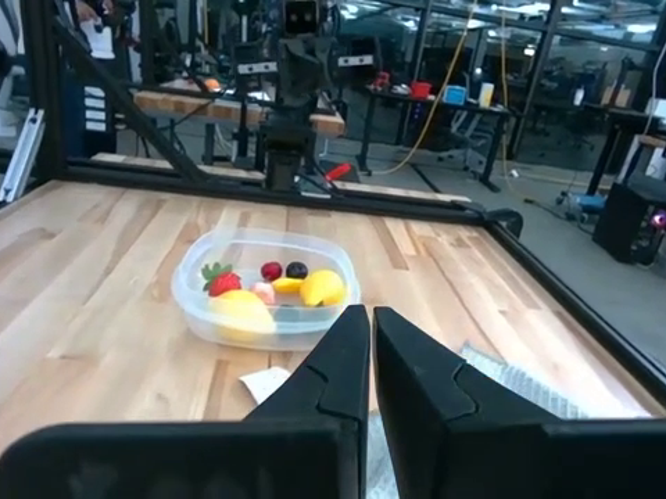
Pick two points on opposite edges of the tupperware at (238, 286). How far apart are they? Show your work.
Physical span ≈ 17.4 cm
Opposite edges: (172, 279), (360, 300)
Apparent span = √((360 − 172)² + (300 − 279)²) = 189 px
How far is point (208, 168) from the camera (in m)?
0.84
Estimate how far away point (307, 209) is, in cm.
76.3
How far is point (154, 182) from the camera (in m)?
0.74
